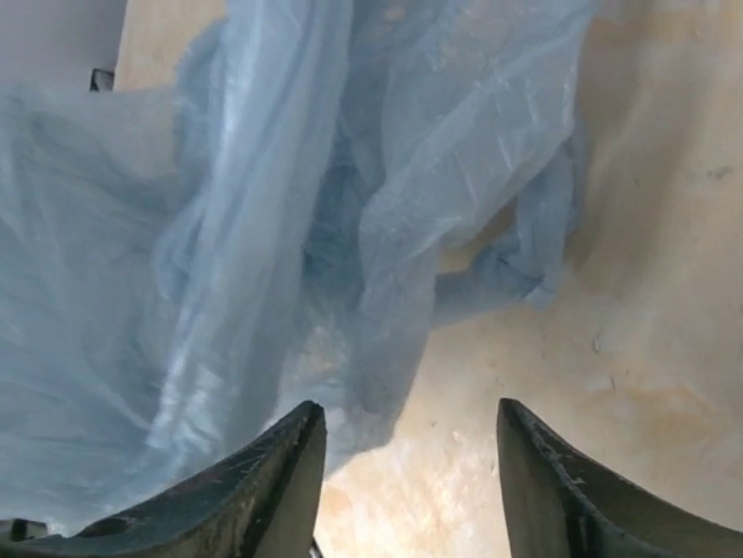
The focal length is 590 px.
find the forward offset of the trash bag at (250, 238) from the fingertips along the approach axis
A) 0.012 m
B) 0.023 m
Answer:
B)
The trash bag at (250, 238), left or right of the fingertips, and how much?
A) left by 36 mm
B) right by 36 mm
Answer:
A)
